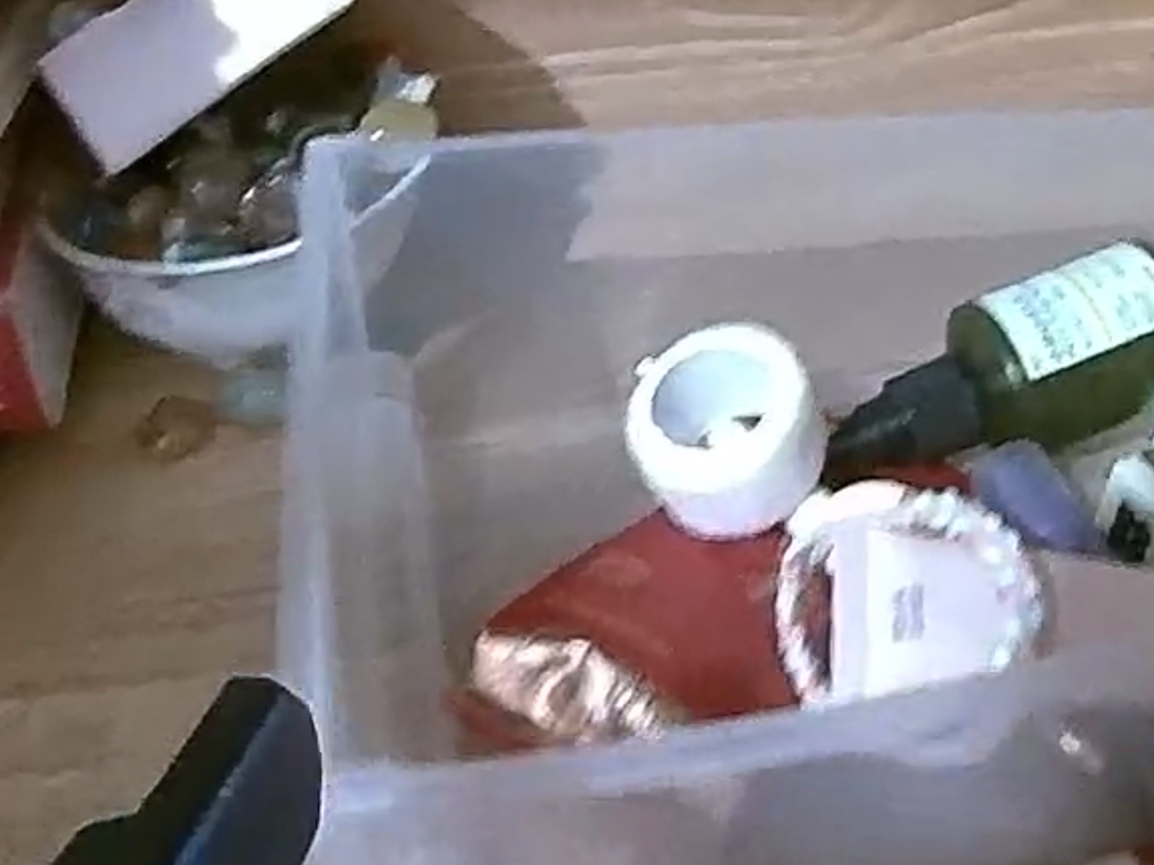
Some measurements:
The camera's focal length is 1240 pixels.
1. If a card slides sideways across the lens and the dark green bottle near (1058, 357) is still visible after the white tape roll is hidden, which side did the card come from, left or right?
(A) left (B) right
A
2. To fix the centring error on the dark green bottle near (1058, 357), should the camera be rotated right or left?
(A) right (B) left
A
